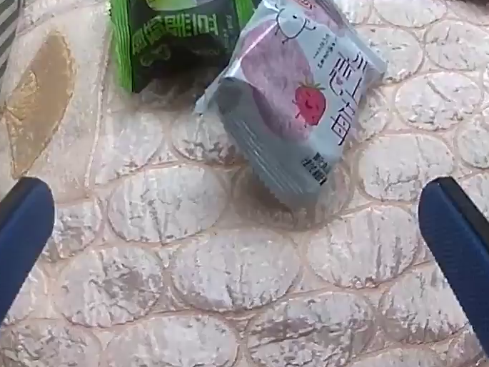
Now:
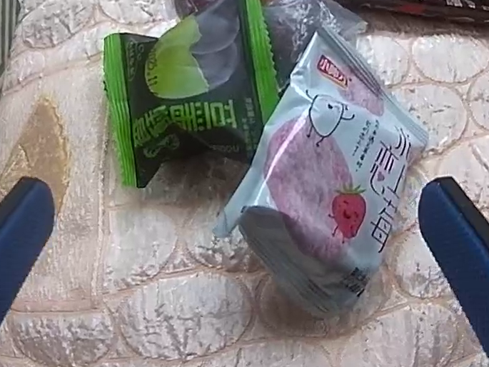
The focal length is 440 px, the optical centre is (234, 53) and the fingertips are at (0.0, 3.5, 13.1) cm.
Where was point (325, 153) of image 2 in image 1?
[289, 51]
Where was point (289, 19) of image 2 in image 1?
out of view
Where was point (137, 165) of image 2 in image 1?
[133, 71]
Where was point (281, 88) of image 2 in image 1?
[255, 6]
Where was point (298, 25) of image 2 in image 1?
out of view
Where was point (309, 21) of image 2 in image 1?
out of view
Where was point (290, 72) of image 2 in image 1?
out of view
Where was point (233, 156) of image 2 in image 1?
[215, 61]
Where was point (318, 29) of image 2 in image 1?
out of view
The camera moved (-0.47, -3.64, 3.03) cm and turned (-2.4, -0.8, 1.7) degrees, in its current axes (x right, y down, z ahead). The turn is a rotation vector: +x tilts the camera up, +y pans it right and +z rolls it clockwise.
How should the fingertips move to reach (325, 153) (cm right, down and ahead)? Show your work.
In image 1: (289, 51)
Lens distortion: small
Corrected for the turn = (289, 51) rotated by (2.4, 0.8, -1.7) degrees = (295, 31)
Parallax in y = 31 - 153 = -122 px
Pixels from centre = 31 - 53 = -22 px
Depth = (focal length * move down - pixels from centre * move ahead) / parallax = (440 * (-3.64) - (-22) * 3.03) / (-122) = (-1601.6 - (-66.66)) / (-122) = -1534.94 / (-122) = 12.6 cm
Right of the camera ~ 2.7 cm
Down from the camera ~ 3.0 cm
From the fingertips = (right, down, depth) - fingertips = (2.7, 3.0, 12.6) - (0.0, 3.5, 13.1) = (2.7, -0.5, -0.5) cm
Between the fingers? maybe
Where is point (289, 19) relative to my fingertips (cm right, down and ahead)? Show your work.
In image 1: out of view, so can't triangulate
Estimated depth ~ 15.1 cm
Right of the camera = (x - centre x) * depth / focal length = (289 - 234) * 15.1 / 440 = 1.9 cm
Down from the camera = (y - centre y) * depth / focal length = (19 - 53) * 15.1 / 440 = -1.2 cm
From the fingertips = (right, down, depth) - fingertips = (1.9, -1.2, 15.1) - (0.0, 3.5, 13.1) = (1.9, -4.7, 2.0) cm
Between the fingers? no
